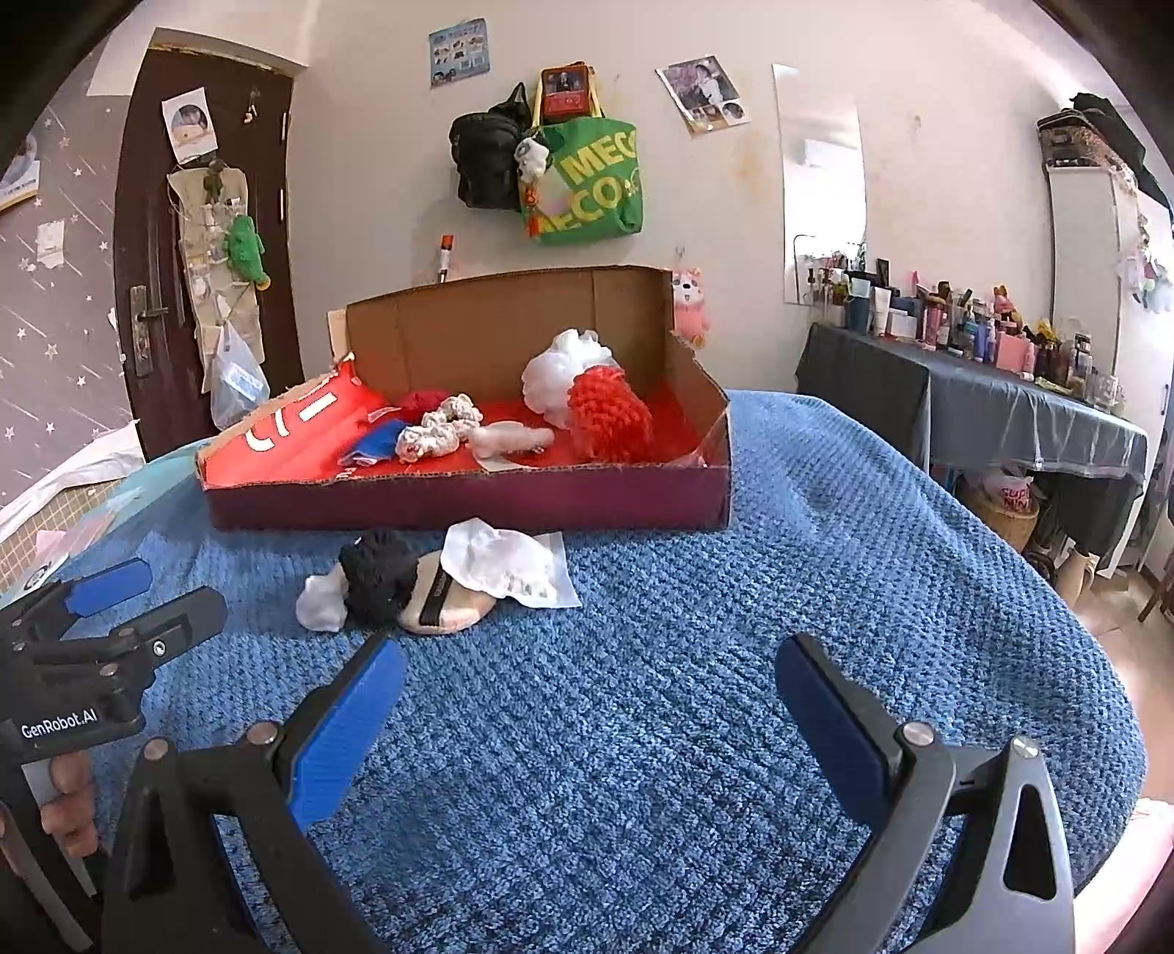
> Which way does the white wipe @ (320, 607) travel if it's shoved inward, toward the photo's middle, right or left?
right
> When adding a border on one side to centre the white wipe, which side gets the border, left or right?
left
